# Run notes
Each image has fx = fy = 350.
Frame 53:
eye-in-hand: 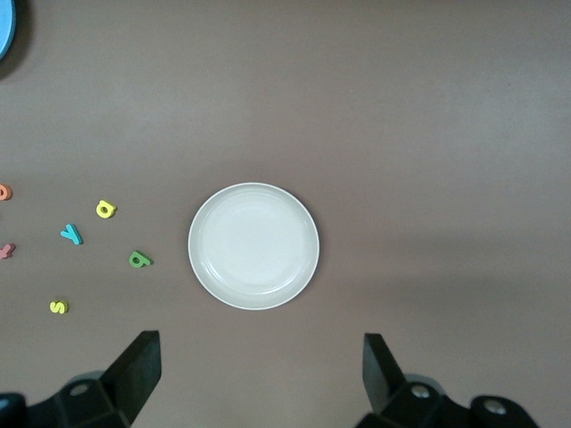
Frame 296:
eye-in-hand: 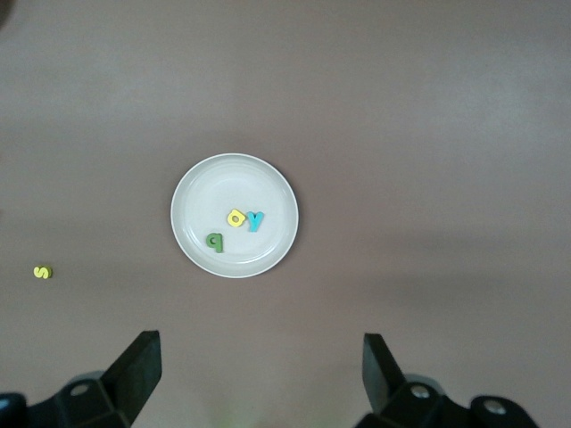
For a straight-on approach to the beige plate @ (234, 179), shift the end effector 0.07 m left and 0.07 m up.
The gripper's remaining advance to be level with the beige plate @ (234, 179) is 0.39 m.
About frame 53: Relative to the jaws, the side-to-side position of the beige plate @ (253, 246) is 0.04 m left.
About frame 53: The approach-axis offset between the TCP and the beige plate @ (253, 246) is 0.38 m.
